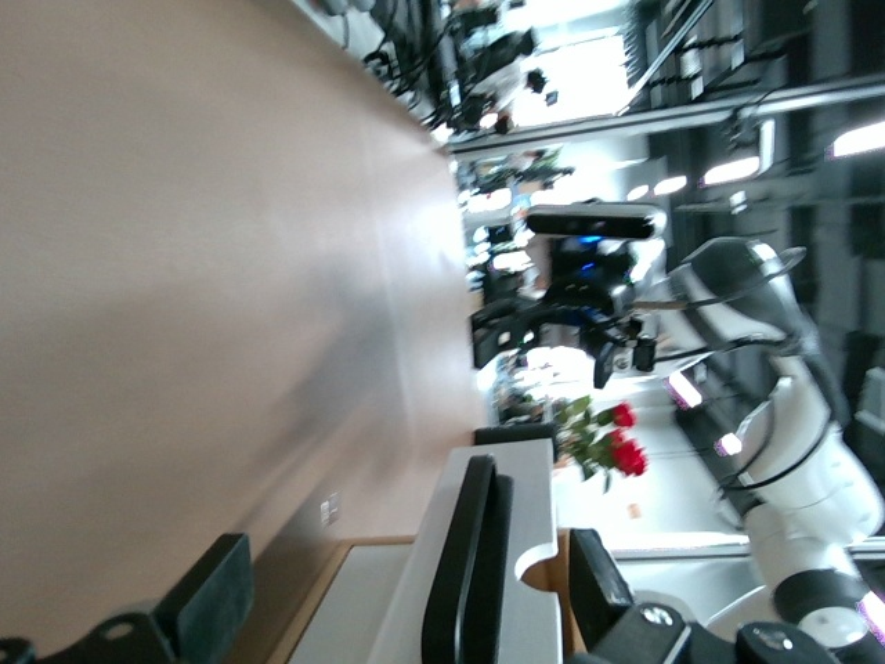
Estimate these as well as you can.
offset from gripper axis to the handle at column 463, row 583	Right 0.018 metres / down 0.052 metres
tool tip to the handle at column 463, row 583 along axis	0.068 metres
